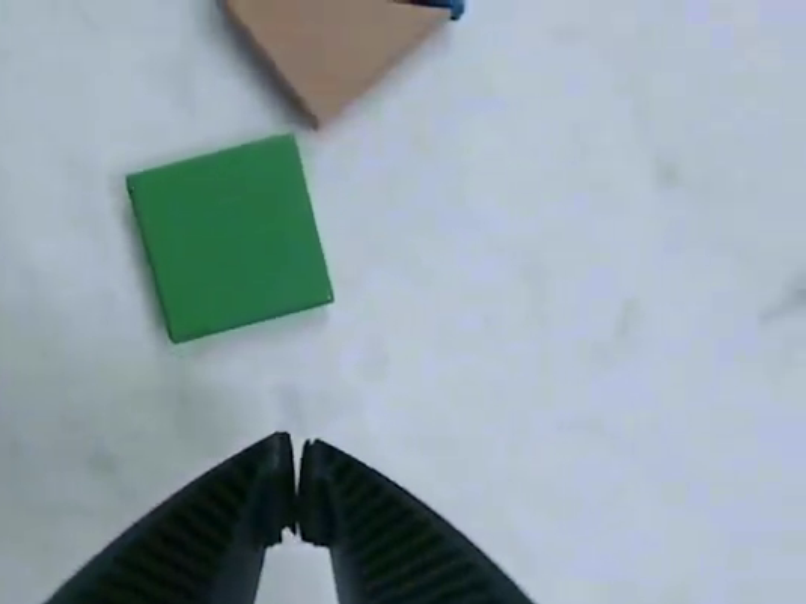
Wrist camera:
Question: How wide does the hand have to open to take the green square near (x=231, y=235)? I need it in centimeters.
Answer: The breadth of the green square near (x=231, y=235) is about 3.5 cm.

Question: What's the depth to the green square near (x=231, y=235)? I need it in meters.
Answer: The green square near (x=231, y=235) is at a depth of 0.139 m.

